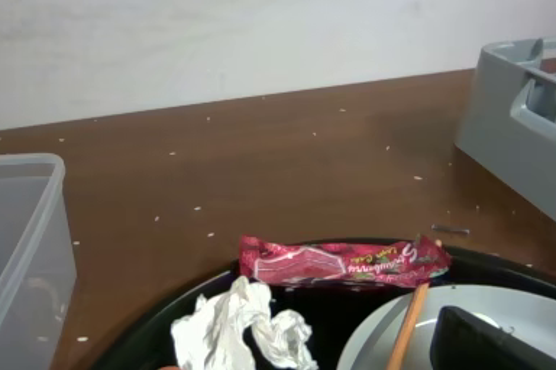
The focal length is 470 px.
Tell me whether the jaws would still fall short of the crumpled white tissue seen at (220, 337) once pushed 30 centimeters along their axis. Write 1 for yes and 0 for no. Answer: 0
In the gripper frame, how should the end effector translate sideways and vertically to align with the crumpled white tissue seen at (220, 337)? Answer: 0.8 centimeters right, 13.7 centimeters down
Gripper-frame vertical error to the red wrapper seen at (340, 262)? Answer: 12.0 centimeters down
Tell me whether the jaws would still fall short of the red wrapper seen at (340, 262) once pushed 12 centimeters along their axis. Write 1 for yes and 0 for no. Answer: 1
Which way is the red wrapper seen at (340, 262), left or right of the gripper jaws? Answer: right
